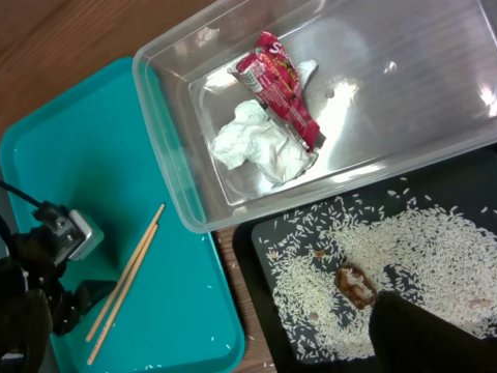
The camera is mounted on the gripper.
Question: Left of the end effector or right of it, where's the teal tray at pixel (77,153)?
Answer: left

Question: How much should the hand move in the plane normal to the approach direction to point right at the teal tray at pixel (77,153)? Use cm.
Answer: left 19.1 centimeters and down 8.8 centimeters

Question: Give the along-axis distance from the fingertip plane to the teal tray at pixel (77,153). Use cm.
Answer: 38.4 centimeters

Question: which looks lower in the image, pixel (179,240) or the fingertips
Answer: the fingertips

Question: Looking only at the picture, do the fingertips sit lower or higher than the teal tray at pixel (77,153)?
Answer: lower

